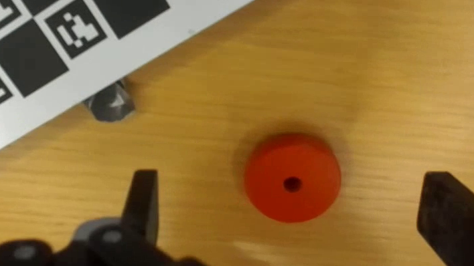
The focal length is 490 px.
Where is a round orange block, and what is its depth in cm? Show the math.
Position in the image: (293, 174)
Edge pixels: (243, 177), (341, 177)
Apparent size = 341 − 243 = 98 px
Actual size ≈ 3.7 cm
Depth = focal length × actual size / apparent size = 490 × 3.7 / 98 = 18.5 cm
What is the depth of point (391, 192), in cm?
20.0
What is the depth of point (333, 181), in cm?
18.7
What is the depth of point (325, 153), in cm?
18.4
